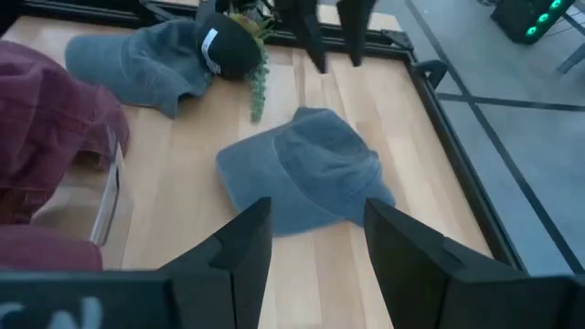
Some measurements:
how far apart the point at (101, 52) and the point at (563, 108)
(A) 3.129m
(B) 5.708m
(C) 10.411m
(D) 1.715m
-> A
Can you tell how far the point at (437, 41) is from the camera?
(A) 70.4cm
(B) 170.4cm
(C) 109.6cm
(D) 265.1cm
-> D
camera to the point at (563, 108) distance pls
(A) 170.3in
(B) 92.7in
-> B
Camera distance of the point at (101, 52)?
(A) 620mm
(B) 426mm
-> B
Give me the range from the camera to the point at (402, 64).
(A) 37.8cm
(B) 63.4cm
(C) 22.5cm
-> B
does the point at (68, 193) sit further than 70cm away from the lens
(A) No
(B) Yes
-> A
